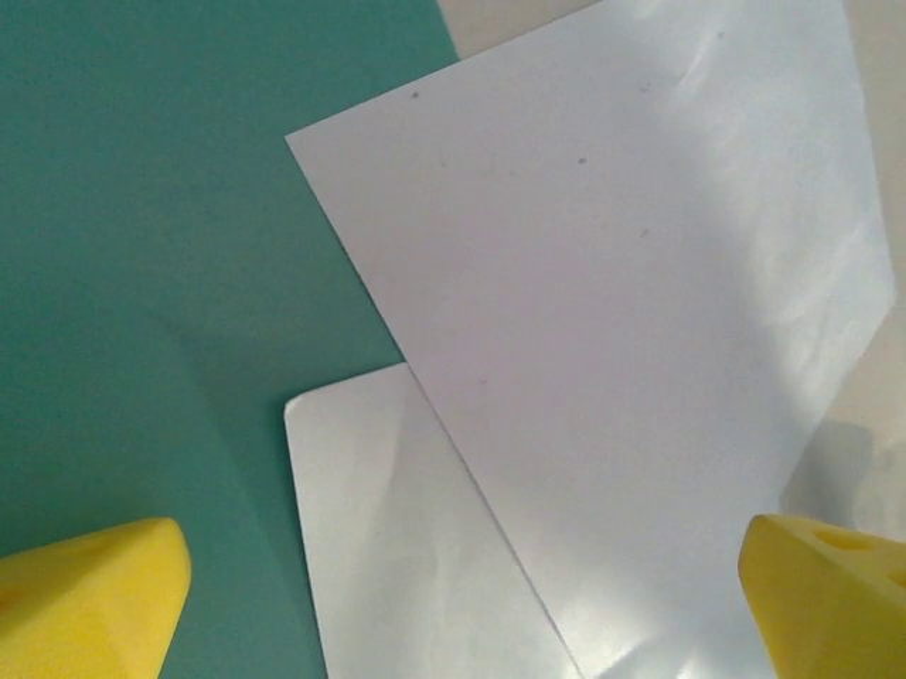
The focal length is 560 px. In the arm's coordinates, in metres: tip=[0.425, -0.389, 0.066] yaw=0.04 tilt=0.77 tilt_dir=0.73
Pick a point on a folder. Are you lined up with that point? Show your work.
Folder: pixel (156, 253)
Going straight down, the gripper lands at: (355, 494)
Error right in the picture ≈ -0.041 m
Error up in the picture ≈ 0.052 m
Picture right, in the arm's axes = (cos(yaw), sin(yaw)) = (cos(0.04), sin(0.04)) = (0.999, 0.040)
Picture up, in the arm's axes = (-sin(yaw), cos(yaw)) = (-0.040, 0.999)
Move = error right × picture right + error up × picture up = -0.041 × (0.999, 0.040) + 0.052 × (-0.040, 0.999) = (-0.043, 0.050) m
Target = tip + move = (0.425, -0.389) + (-0.043, 0.050) = (0.382, -0.339) m
Distance to move = √((-0.043)² + 0.050²) = 0.066 m
Lined up (within 0.02 m)? 0.066 ≥ 0.02, so no
